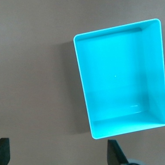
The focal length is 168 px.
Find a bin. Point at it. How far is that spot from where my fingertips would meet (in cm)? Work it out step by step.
Where the fingertips would meet: pixel (59, 142), depth ≈ 16.4 cm
Bin: pixel (122, 81), depth ≈ 58.5 cm
Forward = object depth - fingertip depth = 58.5 - 16.4 = 42.1 cm
Right of the fingertips ≈ 19.1 cm
Down from the fingertips ≈ -6.1 cm
Straight-line distance = √(forward² + right² + down²) = √(42.1² + 19.1² + (-6.1)²) = 46.6 cm
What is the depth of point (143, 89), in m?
0.593
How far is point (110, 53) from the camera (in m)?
0.564
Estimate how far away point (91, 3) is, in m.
0.531
